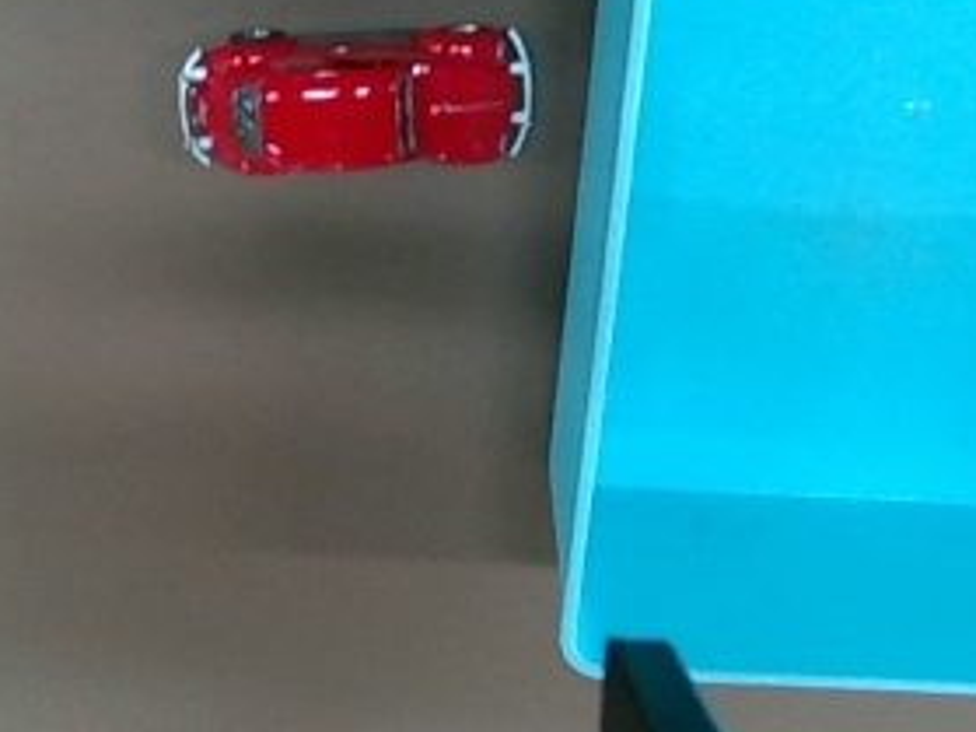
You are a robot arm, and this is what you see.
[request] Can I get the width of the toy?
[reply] Roughly 44 mm
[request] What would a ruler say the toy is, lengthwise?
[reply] Roughly 118 mm
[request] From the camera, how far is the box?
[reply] Roughly 473 mm
